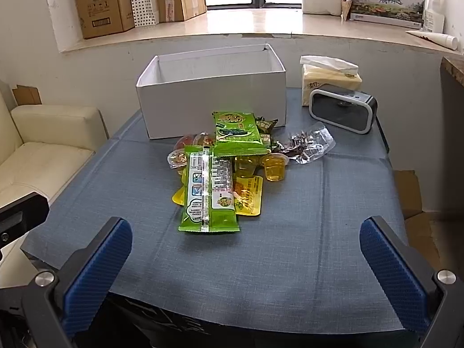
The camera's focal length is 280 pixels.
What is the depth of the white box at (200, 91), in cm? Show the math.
Physical size: about 28.2 cm
Edge pixels: (139, 98), (285, 83)
Size in pixels = sqrt((285 - 139)^2 + (98 - 83)^2) = 147 px
Distance from the camera = focal length * physical size / size in pixels = 280 * 28.2 / 147 = 53.7 cm
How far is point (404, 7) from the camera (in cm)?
82.6
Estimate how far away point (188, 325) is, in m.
0.287
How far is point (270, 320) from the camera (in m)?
0.250
